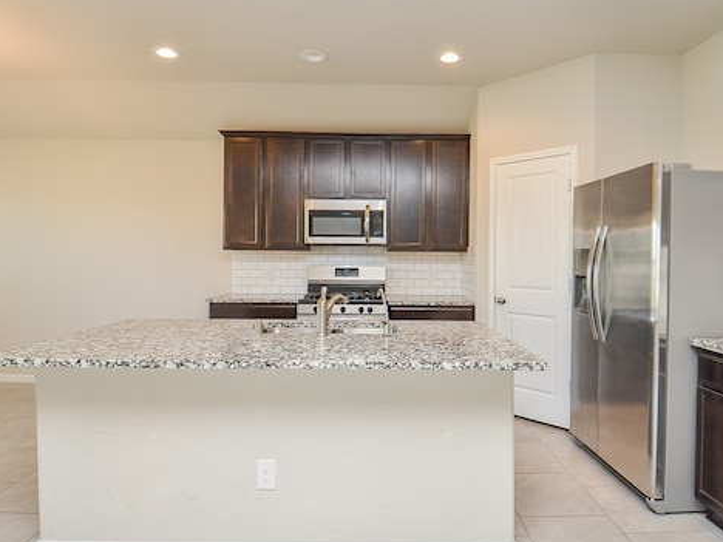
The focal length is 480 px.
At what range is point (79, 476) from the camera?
6.85ft

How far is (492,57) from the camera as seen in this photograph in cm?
344

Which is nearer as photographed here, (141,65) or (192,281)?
(141,65)

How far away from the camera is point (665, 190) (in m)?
2.32

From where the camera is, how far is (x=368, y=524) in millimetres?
2012

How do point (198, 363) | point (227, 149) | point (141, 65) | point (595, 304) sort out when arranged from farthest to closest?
point (227, 149)
point (141, 65)
point (595, 304)
point (198, 363)

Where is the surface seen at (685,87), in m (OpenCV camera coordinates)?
(2.33, -1.32, 3.30)

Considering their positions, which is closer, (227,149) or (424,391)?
(424,391)

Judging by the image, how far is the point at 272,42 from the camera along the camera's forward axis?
10.9 feet

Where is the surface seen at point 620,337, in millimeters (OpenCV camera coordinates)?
(1469, 376, 2626)

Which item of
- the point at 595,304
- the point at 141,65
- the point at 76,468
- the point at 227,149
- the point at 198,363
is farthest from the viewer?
the point at 227,149

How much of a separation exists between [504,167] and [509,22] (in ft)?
3.83

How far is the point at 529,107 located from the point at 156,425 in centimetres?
332

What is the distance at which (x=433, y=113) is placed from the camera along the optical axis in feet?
14.3

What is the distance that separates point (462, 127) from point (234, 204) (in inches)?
89.2

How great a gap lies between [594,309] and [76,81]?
4501 millimetres

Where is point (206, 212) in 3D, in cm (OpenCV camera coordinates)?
(-155, -59, 495)

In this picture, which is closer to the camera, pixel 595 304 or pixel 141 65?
pixel 595 304

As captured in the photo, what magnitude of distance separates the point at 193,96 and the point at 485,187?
267 cm

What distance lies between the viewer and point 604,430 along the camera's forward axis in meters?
2.79

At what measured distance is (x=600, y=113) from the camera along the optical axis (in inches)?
131

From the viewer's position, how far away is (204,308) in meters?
4.96

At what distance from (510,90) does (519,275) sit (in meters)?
1.49
